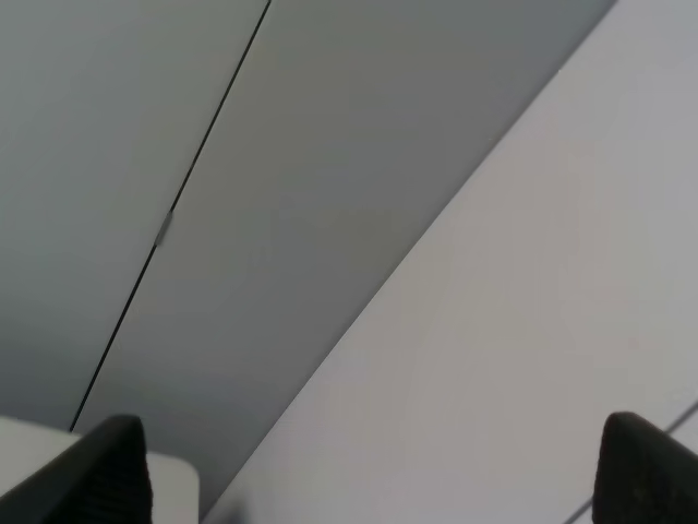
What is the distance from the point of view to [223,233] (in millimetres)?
801

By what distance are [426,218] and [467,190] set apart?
0.07 m

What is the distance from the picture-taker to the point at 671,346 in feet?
1.58

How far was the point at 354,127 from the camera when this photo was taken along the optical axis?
0.76m

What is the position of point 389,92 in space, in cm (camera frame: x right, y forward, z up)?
(4.3, 74.4, 19.1)

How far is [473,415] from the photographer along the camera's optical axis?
2.057ft

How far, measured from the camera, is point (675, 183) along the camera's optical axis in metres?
0.54

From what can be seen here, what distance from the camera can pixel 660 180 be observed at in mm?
557

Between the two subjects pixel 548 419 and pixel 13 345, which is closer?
pixel 548 419

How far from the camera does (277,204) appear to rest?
2.608ft

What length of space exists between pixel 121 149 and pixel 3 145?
11.7 cm

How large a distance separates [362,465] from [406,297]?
0.677 feet

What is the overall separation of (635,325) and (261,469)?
619 mm

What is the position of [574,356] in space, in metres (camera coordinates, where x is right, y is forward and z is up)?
(0.185, 0.553, -0.077)

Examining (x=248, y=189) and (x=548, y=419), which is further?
(x=248, y=189)

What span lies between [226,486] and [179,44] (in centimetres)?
65.6

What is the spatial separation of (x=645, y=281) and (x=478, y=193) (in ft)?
0.95

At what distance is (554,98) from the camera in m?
0.74

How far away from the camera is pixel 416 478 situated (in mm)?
660

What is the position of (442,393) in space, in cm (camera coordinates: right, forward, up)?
(9.3, 68.0, -13.4)
